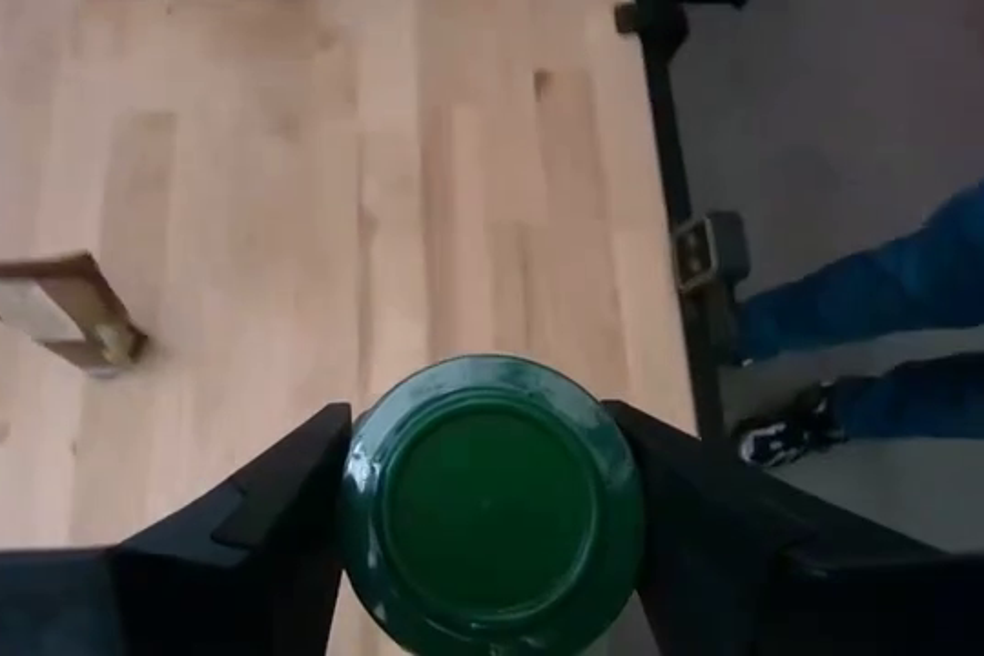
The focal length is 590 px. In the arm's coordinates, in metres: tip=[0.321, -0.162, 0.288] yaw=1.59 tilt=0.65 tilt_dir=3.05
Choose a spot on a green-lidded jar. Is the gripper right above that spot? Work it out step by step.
Green-lidded jar: pixel (492, 502)
Going straight down, the gripper lands at: (469, 437)
Error right in the picture ≈ -0.001 m
Error up in the picture ≈ -0.013 m
Picture right, in the arm's axes = (cos(yaw), sin(yaw)) = (cos(1.59), sin(1.59)) = (-0.019, 1.000)
Picture up, in the arm's axes = (-sin(yaw), cos(yaw)) = (-1.000, -0.019)
Move = error right · picture right + error up · picture up = -0.001 · (-0.019, 1.000) + (-0.013) · (-1.000, -0.019) = (0.013, -0.001) m
Goal = tip + move = (0.321, -0.162) + (0.013, -0.001) = (0.334, -0.163) m
Distance to move = √(0.013² + (-0.001)²) = 0.013 m
Lined up (within 0.02 m)? 0.013 < 0.02, so yes
